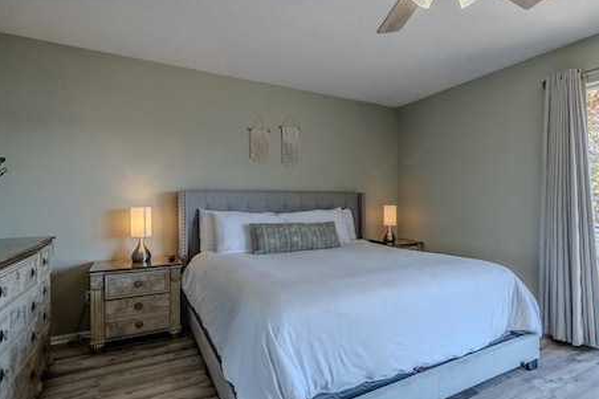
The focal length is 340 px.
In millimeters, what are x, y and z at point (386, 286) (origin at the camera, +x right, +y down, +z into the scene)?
(485, 480, 1814)

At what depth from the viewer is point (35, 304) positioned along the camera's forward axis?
6.98ft

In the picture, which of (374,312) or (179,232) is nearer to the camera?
(374,312)

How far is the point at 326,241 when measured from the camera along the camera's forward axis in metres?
3.26

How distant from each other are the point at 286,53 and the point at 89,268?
2.59 meters

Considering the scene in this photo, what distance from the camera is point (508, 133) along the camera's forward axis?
126 inches

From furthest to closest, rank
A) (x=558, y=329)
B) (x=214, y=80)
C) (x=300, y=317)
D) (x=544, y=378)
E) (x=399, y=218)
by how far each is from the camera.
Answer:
(x=399, y=218) > (x=214, y=80) > (x=558, y=329) > (x=544, y=378) > (x=300, y=317)

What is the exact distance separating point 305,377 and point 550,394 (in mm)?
1674

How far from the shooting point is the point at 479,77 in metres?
3.49

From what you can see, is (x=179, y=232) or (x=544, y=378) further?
(x=179, y=232)

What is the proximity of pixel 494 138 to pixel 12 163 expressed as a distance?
437 centimetres

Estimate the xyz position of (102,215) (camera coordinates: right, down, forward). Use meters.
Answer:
(-1.76, 0.15, 3.28)

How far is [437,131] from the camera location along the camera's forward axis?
13.3 feet

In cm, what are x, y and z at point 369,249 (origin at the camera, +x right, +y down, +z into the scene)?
(65, 46, 304)

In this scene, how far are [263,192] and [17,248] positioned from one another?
2.21 m

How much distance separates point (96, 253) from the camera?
3269 mm

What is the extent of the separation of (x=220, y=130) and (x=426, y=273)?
8.63 feet

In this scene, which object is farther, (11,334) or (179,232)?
(179,232)

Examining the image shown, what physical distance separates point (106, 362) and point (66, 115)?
2087mm

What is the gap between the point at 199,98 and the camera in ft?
11.9

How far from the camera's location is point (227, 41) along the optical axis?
2.92 meters

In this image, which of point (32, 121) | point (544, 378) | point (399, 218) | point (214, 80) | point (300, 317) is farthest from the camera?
point (399, 218)

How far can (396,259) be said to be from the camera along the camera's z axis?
2496mm
